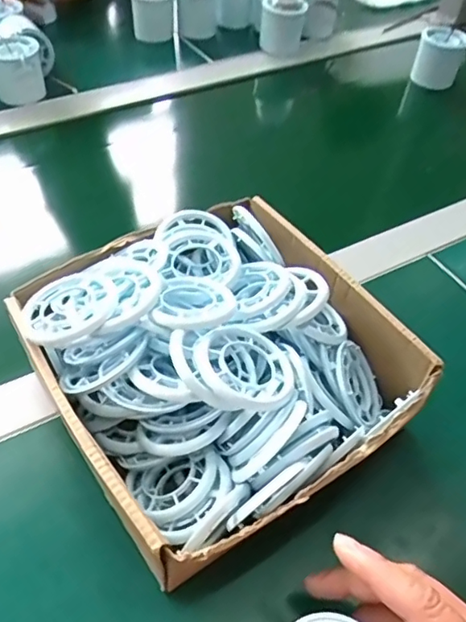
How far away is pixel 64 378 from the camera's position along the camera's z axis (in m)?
0.322

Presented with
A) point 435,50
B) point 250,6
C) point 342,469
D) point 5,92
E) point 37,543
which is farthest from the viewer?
point 250,6

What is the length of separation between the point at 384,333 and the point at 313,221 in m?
0.909

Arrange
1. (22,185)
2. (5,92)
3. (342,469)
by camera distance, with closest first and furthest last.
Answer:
(342,469), (5,92), (22,185)

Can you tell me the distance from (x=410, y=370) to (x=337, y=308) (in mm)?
64

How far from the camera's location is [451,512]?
1.613ft

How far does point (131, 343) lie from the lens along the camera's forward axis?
316mm

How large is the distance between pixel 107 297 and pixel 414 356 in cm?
18.4

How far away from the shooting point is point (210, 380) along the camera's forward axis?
0.290 metres

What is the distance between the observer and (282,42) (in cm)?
72.2

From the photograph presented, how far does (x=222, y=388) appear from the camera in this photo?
0.289 metres

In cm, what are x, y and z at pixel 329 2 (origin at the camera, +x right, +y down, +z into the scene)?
(12.5, -40.0, 75.4)

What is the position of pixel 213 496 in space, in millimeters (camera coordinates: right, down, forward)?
(-10, 101, 299)

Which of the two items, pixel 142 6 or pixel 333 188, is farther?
pixel 333 188

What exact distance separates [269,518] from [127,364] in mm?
111

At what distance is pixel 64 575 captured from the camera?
0.300 metres

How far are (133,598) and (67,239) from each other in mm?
946

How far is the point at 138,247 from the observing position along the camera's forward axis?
1.232 ft

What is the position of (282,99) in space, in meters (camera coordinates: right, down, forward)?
(0.089, -0.385, 1.046)

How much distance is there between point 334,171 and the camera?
1.078 m

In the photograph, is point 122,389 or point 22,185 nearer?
point 122,389

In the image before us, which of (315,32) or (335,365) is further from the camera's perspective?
(315,32)

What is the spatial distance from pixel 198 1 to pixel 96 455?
25.44 inches
